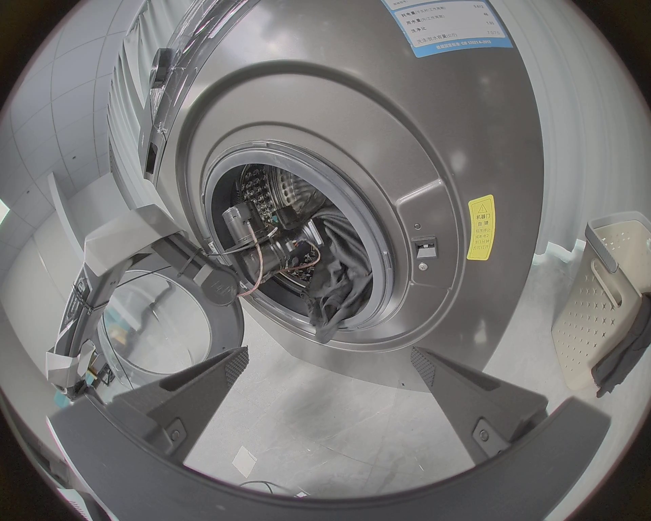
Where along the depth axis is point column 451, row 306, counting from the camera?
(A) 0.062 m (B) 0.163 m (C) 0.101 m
B
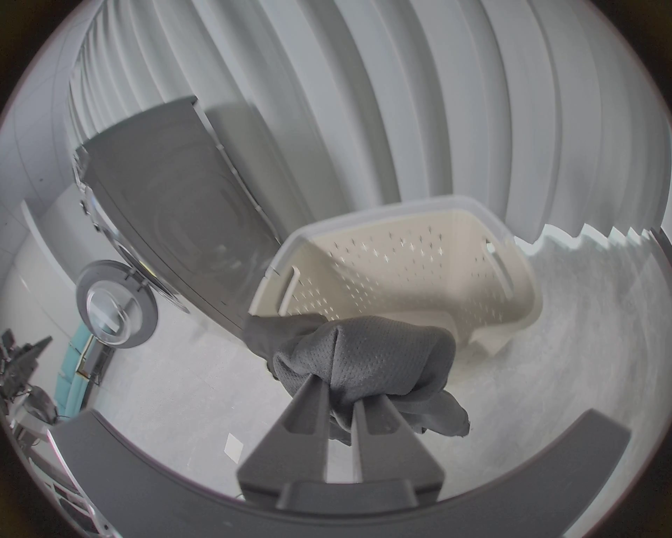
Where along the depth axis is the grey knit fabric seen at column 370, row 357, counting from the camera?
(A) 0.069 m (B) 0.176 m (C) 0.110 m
A
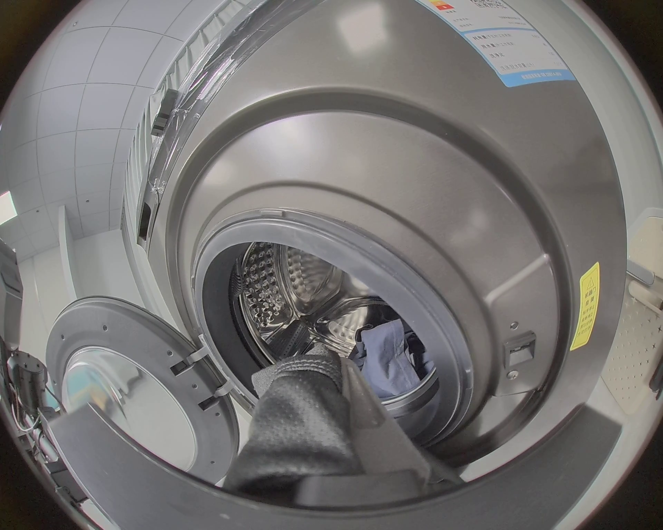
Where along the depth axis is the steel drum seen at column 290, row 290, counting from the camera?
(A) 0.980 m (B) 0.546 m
B
